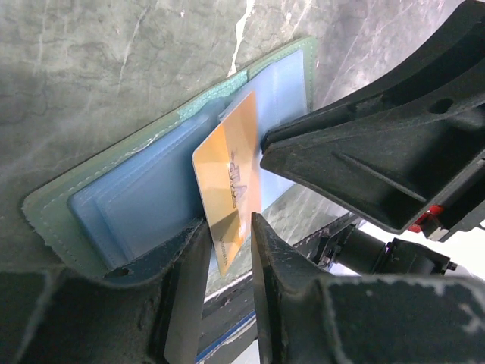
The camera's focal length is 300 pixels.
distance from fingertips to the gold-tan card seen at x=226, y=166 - 3 centimeters
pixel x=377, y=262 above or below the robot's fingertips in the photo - below
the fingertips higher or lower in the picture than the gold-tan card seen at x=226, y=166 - lower
